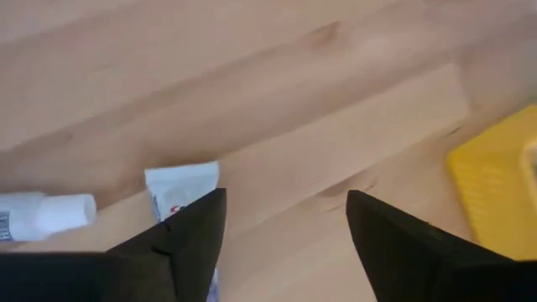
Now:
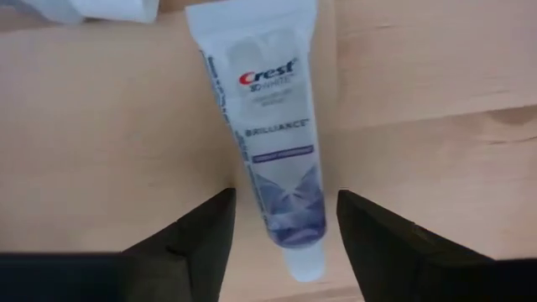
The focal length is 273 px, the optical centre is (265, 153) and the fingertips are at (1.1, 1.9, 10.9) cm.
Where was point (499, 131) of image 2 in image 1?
[330, 202]
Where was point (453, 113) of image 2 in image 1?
[299, 200]
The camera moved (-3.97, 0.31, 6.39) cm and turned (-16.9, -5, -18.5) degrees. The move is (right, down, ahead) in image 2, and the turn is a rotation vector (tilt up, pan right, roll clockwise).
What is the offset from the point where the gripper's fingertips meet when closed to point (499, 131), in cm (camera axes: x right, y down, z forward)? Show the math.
In image 1: (330, 202)
Lens distortion: small
With the camera's turn undone = (330, 202) rotated by (16.9, 5, 18.5) degrees = (348, 144)
Shift in x = 348 - 499 = -151 px
Pixels from centre = 348 - 265 = 83 px
Depth = (focal length × move right - pixels from centre × move ahead) / shift = (273 × (-3.97) - 83 × 6.39) / (-151) = (-1083.81 - 530.37) / (-151) = -1614.18 / (-151) = 10.7 cm
Right of the camera = (x - centre x) × depth / focal length = (499 - 265) × 10.7 / 273 = 9.2 cm
Down from the camera = (y - centre y) × depth / focal length = (131 - 153) × 10.7 / 273 = -0.9 cm
From the fingertips = (right, down, depth) - fingertips = (9.2, -0.9, 10.7) - (1.1, 1.9, 10.9) = (8.1, -2.8, -0.2) cm
Between the fingers? no
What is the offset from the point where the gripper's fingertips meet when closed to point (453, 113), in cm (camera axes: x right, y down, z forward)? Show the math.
In image 1: (299, 200)
Lens distortion: small
With the camera's turn undone = (299, 200) rotated by (16.9, 5, 18.5) degrees = (319, 133)
Shift in x = 319 - 453 = -134 px
Pixels from centre = 319 - 265 = 54 px
Depth = (focal length × move right - pixels from centre × move ahead) / shift = (273 × (-3.97) - 54 × 6.39) / (-134) = (-1083.81 - 345.06) / (-134) = -1428.87 / (-134) = 10.7 cm
Right of the camera = (x - centre x) × depth / focal length = (453 - 265) × 10.7 / 273 = 7.4 cm
Down from the camera = (y - centre y) × depth / focal length = (113 - 153) × 10.7 / 273 = -1.6 cm
From the fingertips = (right, down, depth) - fingertips = (7.4, -1.6, 10.7) - (1.1, 1.9, 10.9) = (6.3, -3.5, -0.2) cm
Between the fingers? no
